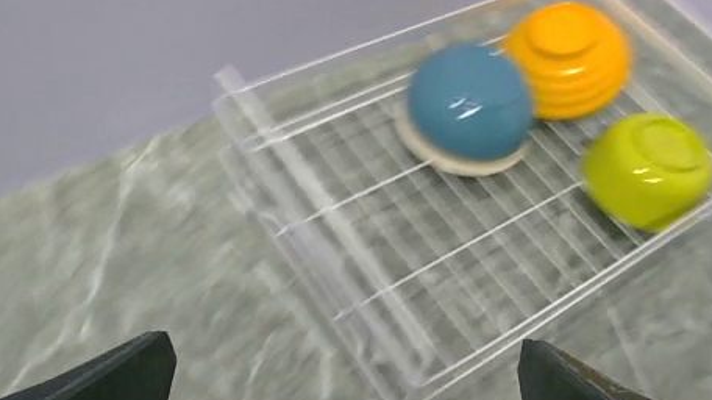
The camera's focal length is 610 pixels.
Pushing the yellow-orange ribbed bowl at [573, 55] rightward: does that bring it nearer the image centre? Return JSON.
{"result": "no"}
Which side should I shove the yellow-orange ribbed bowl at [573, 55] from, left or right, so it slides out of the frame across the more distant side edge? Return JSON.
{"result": "right"}
